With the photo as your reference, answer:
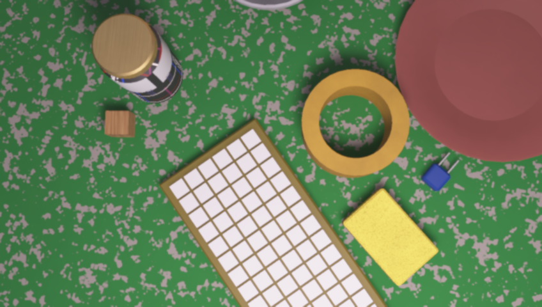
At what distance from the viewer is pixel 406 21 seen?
24.00 inches

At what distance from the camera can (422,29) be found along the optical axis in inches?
24.32

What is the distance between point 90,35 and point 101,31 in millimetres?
147

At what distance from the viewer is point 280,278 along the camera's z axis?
0.60m

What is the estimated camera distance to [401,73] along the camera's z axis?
0.60 meters

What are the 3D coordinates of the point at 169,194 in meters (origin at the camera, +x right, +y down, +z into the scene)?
(-0.111, 0.045, 0.610)

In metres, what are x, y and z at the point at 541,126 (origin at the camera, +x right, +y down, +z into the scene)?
(0.294, -0.030, 0.603)

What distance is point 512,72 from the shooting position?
0.62m

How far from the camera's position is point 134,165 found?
628 mm

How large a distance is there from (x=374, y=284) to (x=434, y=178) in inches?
5.21

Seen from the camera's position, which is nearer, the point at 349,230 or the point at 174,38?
the point at 349,230

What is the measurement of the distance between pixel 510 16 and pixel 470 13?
4.4cm

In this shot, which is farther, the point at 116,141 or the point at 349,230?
the point at 116,141

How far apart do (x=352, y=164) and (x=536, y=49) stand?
0.25 metres

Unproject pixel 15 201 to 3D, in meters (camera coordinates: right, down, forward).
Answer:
(-0.290, 0.054, 0.629)

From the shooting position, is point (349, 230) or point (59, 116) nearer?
point (349, 230)

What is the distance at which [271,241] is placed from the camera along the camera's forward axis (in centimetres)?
60.1

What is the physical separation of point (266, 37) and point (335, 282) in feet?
0.93

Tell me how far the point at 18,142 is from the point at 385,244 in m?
0.43

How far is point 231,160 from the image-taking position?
60.8 centimetres

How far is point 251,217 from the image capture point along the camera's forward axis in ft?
1.98
